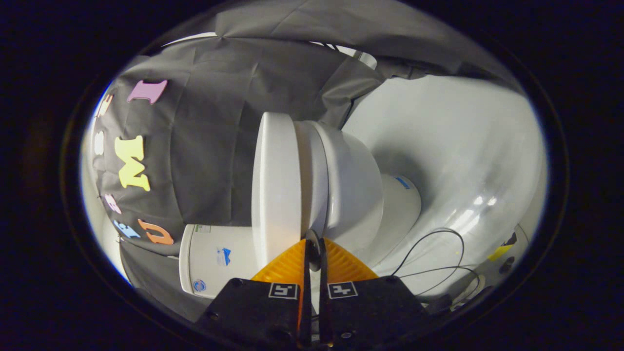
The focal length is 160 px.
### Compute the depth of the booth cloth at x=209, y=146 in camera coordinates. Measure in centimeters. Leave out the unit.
72.6

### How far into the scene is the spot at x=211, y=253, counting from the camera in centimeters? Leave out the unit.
38.5

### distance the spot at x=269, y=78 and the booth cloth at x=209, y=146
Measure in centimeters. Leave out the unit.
54.0

